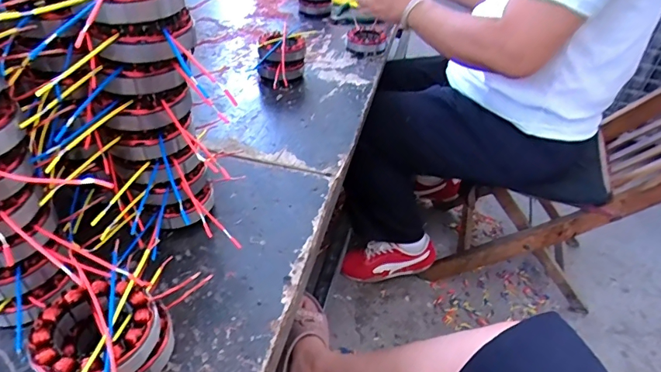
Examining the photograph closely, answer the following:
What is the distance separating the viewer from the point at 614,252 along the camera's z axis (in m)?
1.271

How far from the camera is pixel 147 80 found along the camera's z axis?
39.4 cm

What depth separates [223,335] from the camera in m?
0.406

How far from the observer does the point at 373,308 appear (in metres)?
1.095

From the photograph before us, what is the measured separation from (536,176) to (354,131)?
1.429 ft

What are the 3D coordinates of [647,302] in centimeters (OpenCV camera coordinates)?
(80.4, 29.6, 114.7)

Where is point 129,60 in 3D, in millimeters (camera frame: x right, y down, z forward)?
(-169, -105, 380)

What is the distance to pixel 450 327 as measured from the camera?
1074 mm

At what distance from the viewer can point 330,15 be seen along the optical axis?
112.8 cm

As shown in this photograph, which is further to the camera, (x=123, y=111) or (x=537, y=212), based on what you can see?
(x=537, y=212)

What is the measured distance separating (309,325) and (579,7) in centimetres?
66.1

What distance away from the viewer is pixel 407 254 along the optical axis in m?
1.106

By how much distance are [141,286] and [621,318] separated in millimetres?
1149

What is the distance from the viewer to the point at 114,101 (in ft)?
1.319

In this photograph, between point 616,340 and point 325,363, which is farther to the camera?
point 616,340

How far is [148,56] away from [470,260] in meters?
0.869

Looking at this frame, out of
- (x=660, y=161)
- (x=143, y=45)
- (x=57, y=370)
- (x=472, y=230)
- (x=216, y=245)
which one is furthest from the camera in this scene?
(x=472, y=230)

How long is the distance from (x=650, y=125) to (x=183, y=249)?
1.063 metres

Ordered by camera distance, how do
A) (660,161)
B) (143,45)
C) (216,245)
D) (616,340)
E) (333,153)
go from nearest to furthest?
(143,45), (216,245), (333,153), (660,161), (616,340)

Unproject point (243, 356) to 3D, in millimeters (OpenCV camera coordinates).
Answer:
(-75, 148, 391)

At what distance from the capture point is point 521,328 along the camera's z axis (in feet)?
1.619

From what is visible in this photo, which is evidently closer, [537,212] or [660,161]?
[660,161]

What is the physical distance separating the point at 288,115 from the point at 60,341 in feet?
1.562
